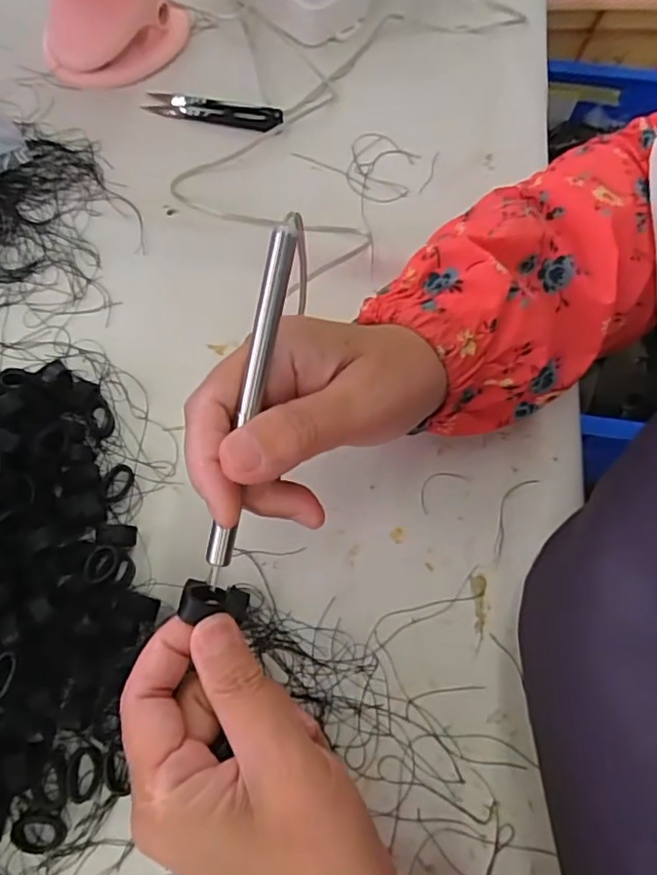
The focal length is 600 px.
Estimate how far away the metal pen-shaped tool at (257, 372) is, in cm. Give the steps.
Opposite edges: (295, 212), (215, 585)
True size parallel to the image plane ≈ 14.0 cm
Apparent size = √((295 − 215)² + (585 − 212)²) = 381 px
Distance = focal length × true size / apparent size = 600 × 14.0 / 381 = 22.0 cm
